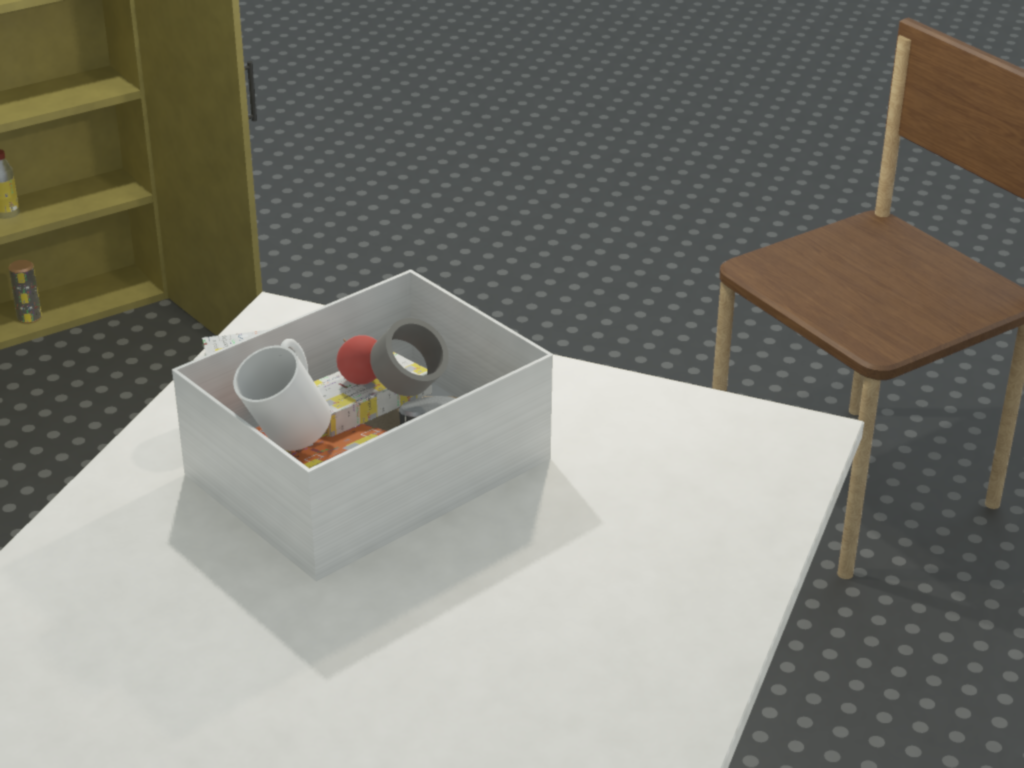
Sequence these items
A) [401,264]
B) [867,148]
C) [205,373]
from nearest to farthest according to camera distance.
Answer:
[205,373], [401,264], [867,148]

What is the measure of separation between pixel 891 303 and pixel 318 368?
1154 mm

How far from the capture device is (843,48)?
530.4cm

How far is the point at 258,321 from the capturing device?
109.27 inches

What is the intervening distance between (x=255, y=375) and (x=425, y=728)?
1.768ft

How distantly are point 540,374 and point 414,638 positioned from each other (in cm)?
41.6

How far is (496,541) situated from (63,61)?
1.99 meters

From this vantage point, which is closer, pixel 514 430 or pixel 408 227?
pixel 514 430

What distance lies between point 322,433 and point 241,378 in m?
0.13

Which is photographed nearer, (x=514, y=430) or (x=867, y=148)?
(x=514, y=430)

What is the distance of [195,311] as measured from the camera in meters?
3.98

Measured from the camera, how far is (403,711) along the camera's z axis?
206.2 centimetres

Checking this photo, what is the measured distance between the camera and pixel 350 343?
239.6cm

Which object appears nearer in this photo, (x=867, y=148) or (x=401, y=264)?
(x=401, y=264)

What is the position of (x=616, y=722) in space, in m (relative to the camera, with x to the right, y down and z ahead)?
(0.119, 0.386, 2.049)

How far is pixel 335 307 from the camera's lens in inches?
98.24

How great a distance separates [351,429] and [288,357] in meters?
0.15

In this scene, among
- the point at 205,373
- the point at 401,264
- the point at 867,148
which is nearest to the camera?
the point at 205,373

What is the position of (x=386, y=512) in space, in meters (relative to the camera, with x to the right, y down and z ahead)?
(-0.160, 0.164, 2.290)

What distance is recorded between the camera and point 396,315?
2.58 meters

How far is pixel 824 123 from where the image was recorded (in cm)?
487.1

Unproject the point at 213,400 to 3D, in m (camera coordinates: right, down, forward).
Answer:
(-0.380, 0.021, 2.288)

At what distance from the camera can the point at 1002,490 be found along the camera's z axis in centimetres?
342.1
